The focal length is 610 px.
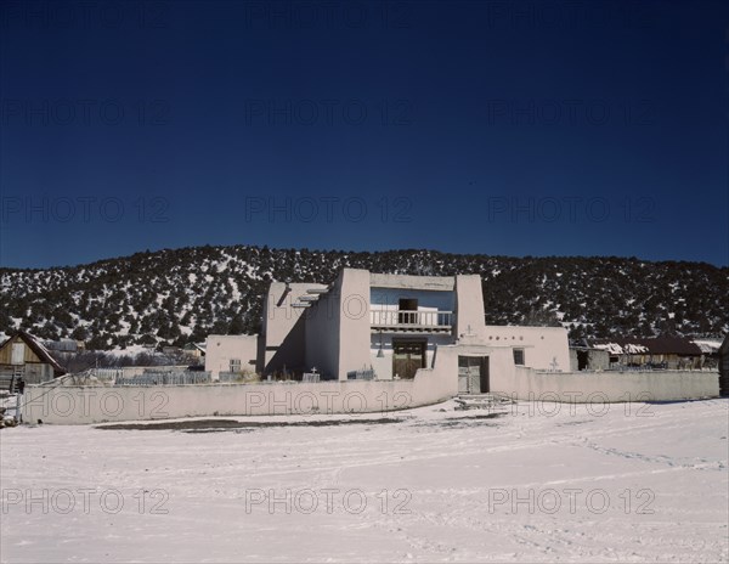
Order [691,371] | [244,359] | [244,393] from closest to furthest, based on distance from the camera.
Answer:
[244,393], [691,371], [244,359]

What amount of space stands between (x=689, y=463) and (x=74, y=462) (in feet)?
49.8

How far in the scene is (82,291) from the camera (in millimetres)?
74312

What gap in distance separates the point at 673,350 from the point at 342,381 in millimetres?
34812

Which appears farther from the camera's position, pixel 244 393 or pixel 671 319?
pixel 671 319

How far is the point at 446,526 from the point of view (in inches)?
387

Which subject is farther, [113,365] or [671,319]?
[671,319]

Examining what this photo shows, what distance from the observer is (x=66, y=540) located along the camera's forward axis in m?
9.55

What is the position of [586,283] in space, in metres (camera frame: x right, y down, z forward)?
(28.42, 0.23, 77.69)

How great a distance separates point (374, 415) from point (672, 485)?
13.9m

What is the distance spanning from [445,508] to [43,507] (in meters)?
7.65

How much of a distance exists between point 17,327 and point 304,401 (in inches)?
2000

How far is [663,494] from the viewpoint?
11.5 m

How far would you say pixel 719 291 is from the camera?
7525 cm

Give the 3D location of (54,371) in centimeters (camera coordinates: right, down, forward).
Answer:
(-2106, 606, 4112)

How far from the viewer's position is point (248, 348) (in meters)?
42.2

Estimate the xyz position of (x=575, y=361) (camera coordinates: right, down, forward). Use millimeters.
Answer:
(14171, 5350, 40750)

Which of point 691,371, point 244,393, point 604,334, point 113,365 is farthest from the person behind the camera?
point 604,334

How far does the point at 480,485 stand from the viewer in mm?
12617

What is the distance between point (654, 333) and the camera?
64.8m

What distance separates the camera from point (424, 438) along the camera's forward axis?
1856 centimetres

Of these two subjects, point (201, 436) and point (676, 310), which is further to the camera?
point (676, 310)

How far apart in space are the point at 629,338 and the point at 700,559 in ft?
154
